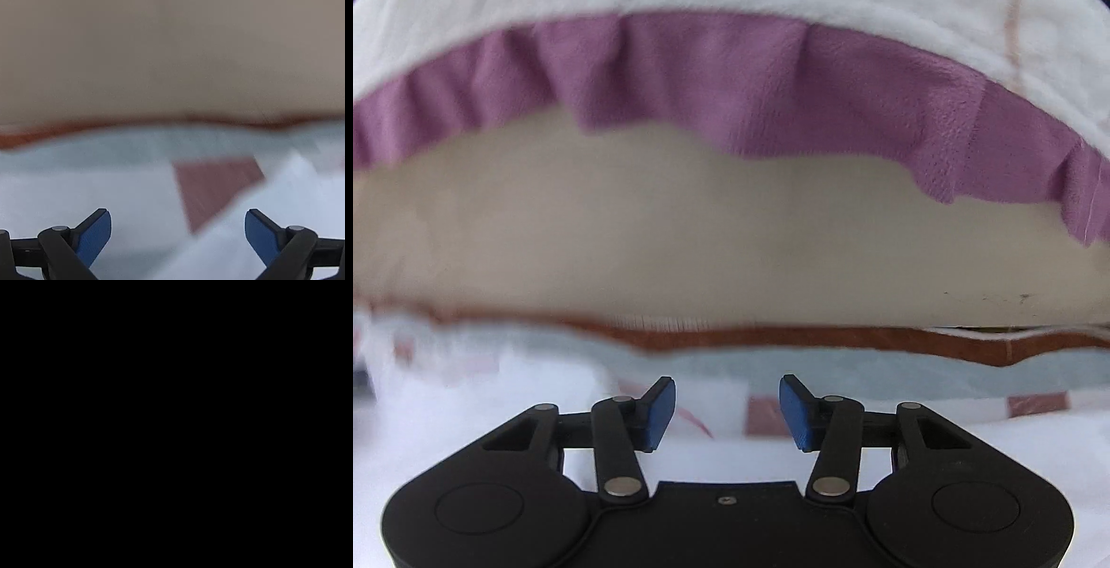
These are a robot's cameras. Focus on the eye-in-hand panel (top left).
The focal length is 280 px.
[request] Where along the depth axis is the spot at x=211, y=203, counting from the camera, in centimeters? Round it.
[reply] 18 cm
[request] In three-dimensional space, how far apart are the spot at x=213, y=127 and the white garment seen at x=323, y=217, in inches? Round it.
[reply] 5 in
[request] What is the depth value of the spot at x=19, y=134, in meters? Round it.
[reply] 0.21 m
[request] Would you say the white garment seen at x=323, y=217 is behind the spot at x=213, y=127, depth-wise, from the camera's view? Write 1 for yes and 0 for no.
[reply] 0
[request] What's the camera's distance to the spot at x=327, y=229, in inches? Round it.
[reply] 7 in
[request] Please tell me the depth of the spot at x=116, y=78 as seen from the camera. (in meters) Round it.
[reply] 0.22 m
